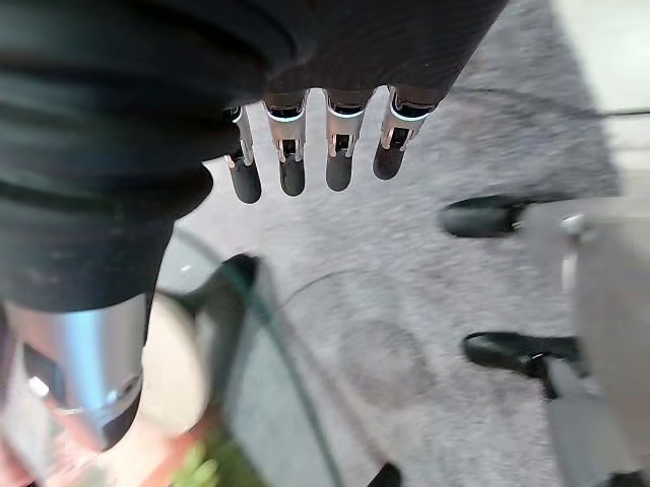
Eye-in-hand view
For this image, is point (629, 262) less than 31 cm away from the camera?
yep
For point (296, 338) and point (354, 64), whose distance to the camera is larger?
point (296, 338)
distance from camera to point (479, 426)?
around 66.6 cm
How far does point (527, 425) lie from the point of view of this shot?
around 62.8 cm
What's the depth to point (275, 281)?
around 80.8 cm
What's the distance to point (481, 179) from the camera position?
around 56.8 cm
